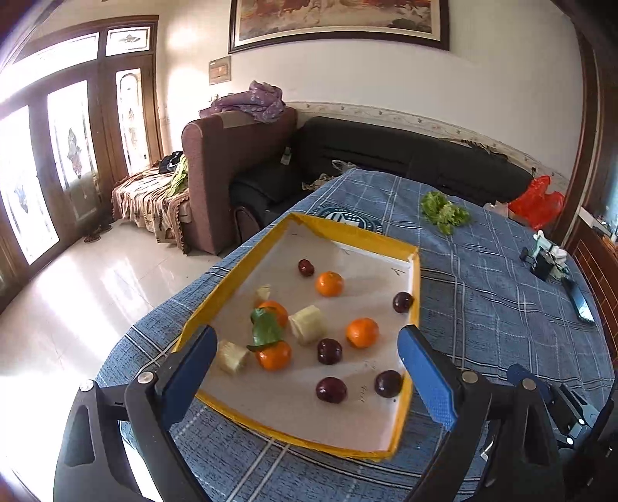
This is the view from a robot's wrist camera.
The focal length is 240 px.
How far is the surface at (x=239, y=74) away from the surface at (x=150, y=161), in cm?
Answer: Approximately 171 cm
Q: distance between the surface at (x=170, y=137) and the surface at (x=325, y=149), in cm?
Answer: Approximately 235 cm
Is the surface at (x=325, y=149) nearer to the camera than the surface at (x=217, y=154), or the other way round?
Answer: The surface at (x=217, y=154)
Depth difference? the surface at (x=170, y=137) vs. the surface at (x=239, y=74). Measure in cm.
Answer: Approximately 81 cm
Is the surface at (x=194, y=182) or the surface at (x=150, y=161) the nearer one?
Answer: The surface at (x=194, y=182)
